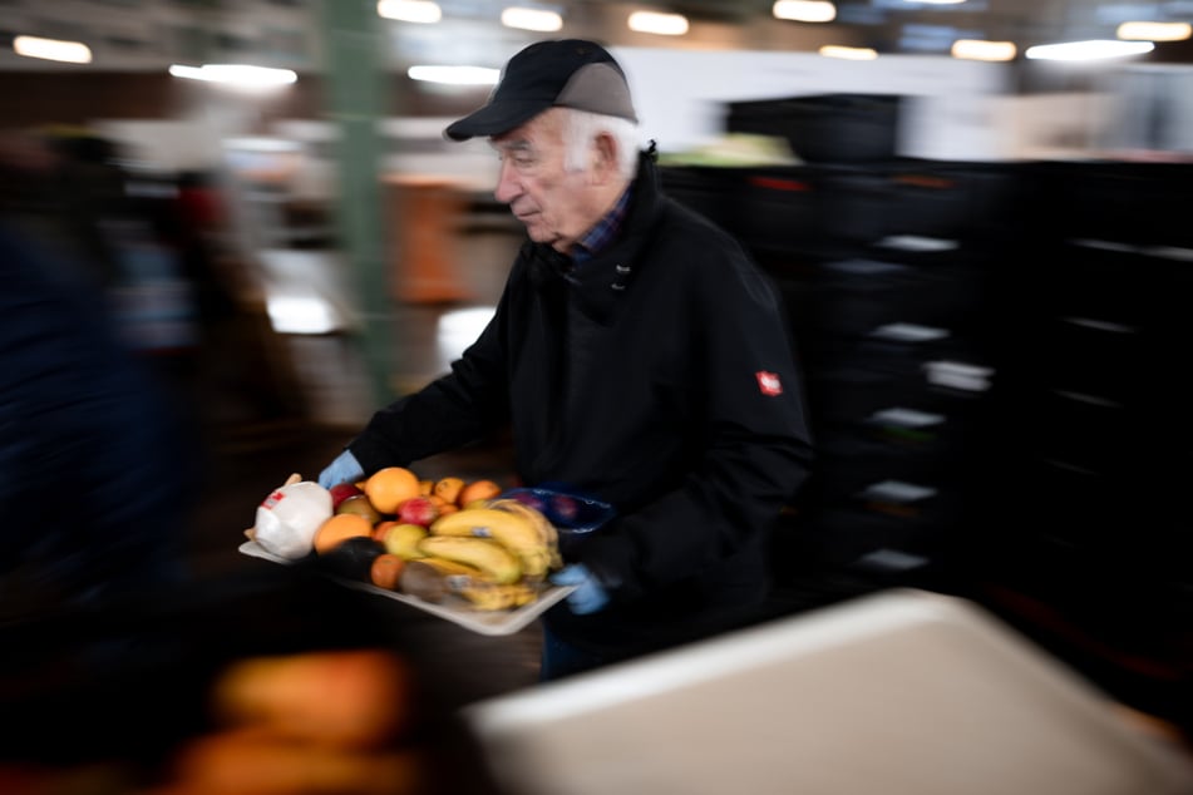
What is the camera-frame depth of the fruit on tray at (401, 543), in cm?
126.0
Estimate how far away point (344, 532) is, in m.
1.312
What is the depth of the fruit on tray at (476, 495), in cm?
146.9
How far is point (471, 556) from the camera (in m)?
1.163
